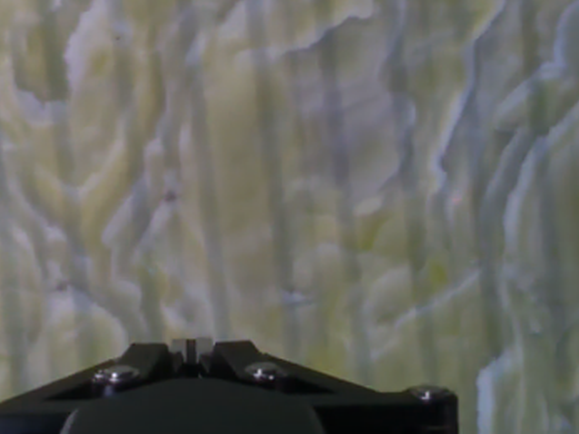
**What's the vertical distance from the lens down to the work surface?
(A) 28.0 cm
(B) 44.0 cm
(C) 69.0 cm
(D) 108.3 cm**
B

